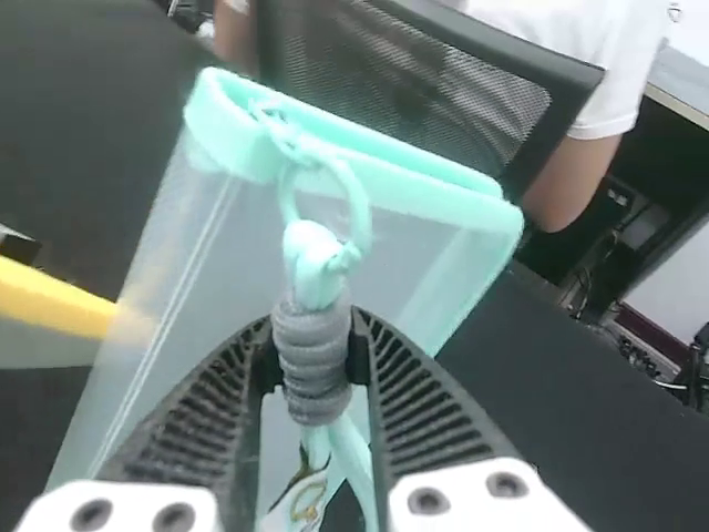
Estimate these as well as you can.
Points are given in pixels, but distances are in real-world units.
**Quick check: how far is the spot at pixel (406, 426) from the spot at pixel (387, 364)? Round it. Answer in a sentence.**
Taking depth into account, the spot at pixel (406, 426) and the spot at pixel (387, 364) are 2 cm apart.

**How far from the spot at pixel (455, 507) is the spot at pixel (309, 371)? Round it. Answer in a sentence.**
Going straight from the spot at pixel (309, 371) to the spot at pixel (455, 507) covers 6 cm.

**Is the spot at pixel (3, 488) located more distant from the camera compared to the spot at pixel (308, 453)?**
yes

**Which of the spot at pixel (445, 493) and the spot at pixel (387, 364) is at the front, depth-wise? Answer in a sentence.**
Measured from the camera, the closer of the spot at pixel (445, 493) and the spot at pixel (387, 364) is the spot at pixel (445, 493).

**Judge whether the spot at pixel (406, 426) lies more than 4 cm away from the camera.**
yes

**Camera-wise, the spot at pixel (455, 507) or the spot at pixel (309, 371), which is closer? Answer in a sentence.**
Of the two, the spot at pixel (455, 507) and the spot at pixel (309, 371), the one nearest the camera is the spot at pixel (455, 507).

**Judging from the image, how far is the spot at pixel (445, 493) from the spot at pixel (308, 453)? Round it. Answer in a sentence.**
From the spot at pixel (445, 493) to the spot at pixel (308, 453) it is 7 cm.

